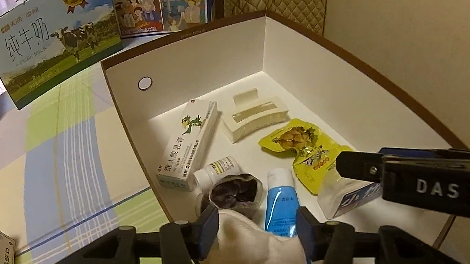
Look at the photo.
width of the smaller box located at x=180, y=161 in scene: 4 cm
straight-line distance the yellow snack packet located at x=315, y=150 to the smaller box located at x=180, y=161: 16 cm
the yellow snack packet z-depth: 30 cm
